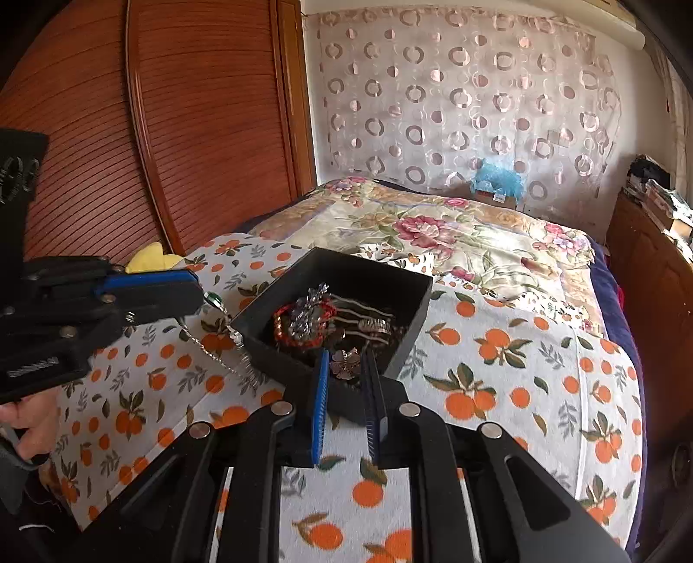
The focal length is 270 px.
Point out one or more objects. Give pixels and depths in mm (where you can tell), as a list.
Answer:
- pink-silver flower brooch [345,364]
- black open box [403,277]: 235 mm
- floral quilt [433,230]: 996 mm
- wooden wardrobe [152,130]: 564 mm
- yellow plush [152,260]: 543 mm
- red bracelet [303,321]

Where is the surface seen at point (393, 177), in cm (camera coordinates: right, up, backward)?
(38.2, 91.0, -195.5)

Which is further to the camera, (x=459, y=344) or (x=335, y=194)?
(x=335, y=194)

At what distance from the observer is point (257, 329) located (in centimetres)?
22.9

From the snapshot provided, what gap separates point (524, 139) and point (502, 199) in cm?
51.0

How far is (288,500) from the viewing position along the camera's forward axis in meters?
0.141

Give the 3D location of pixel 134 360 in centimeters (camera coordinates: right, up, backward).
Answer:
(-25.3, -8.2, -23.9)

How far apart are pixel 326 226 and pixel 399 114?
1.276 metres

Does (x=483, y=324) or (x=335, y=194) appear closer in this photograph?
(x=483, y=324)

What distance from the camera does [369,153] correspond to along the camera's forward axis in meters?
1.913

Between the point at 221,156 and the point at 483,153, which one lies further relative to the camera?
the point at 483,153

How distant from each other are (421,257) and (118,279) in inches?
28.03

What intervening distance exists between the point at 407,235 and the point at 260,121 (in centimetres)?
80.5

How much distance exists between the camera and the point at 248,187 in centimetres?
104.3

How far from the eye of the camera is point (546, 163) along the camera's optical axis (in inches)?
49.83

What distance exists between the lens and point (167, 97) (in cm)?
55.0

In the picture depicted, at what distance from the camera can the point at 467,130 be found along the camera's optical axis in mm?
1458

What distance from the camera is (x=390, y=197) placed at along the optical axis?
49.29 inches
